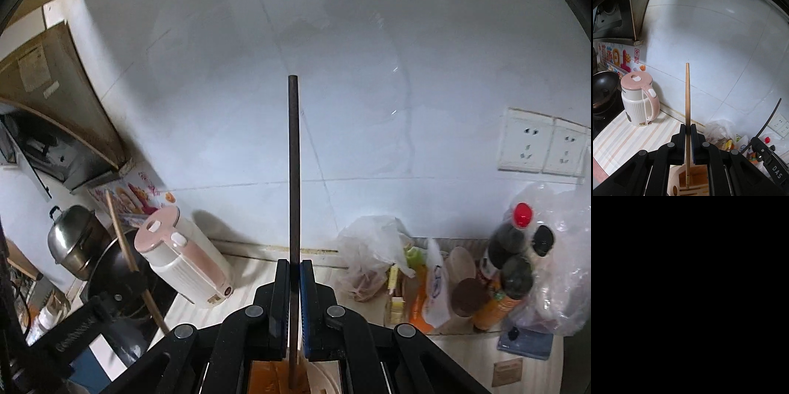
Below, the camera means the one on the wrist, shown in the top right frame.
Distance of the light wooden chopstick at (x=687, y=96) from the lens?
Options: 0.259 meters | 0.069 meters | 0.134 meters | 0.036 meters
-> 0.134 meters
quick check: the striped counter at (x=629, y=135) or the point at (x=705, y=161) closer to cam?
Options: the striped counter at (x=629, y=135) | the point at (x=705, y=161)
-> the point at (x=705, y=161)
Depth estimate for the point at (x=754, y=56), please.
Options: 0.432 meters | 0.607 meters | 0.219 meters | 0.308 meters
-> 0.219 meters
